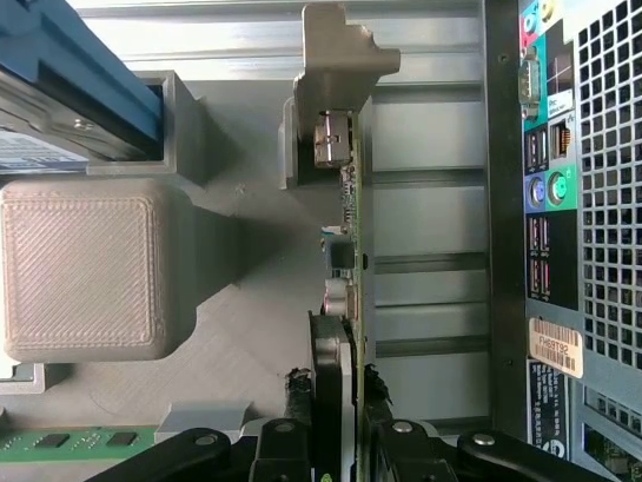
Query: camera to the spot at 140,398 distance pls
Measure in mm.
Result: 210 millimetres
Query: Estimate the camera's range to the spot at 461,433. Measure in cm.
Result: 22.0 centimetres
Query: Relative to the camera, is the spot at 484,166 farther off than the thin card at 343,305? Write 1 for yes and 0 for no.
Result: 1
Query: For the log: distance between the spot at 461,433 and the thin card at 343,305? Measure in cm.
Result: 11.6 centimetres
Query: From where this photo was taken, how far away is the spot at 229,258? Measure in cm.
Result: 19.6 centimetres
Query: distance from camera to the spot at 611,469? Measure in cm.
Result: 18.2 centimetres
